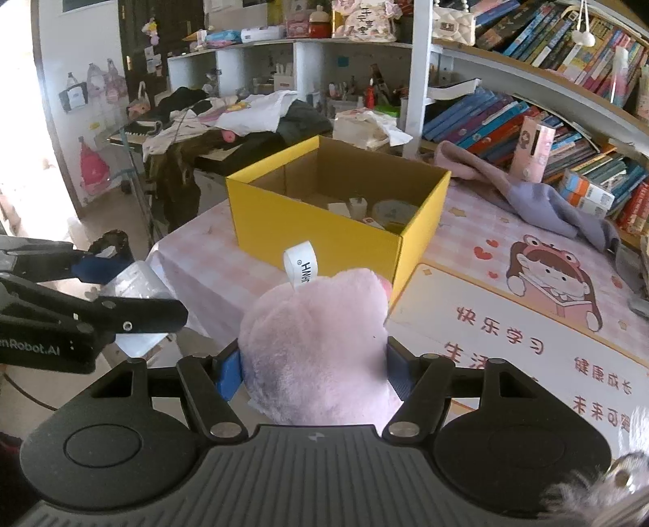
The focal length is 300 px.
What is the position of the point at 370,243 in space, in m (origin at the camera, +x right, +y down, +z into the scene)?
(0.055, -0.027, 0.294)

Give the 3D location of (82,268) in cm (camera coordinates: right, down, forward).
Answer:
(-15.7, -0.1, 16.1)

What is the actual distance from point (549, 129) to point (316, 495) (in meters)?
0.754

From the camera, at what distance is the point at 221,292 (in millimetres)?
382

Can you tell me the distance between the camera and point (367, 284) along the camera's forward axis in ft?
0.400

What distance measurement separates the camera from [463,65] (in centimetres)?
68.6

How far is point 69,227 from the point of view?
1878 mm

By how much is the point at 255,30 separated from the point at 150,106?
1.398m

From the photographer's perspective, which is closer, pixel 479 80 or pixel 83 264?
pixel 83 264

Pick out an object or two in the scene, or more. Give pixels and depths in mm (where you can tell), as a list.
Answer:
- yellow box [320,235]: 328 mm
- pale adapter [134,284]
- pink plush toy [316,344]: 102 mm

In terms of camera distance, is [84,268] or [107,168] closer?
[84,268]

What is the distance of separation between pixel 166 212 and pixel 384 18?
2.832ft

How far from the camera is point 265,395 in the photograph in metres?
0.101

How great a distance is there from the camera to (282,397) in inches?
3.91

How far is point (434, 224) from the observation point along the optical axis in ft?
1.422

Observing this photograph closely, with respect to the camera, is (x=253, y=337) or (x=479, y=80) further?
(x=479, y=80)

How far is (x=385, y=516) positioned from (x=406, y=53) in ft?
3.542

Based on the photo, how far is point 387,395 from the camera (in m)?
0.109
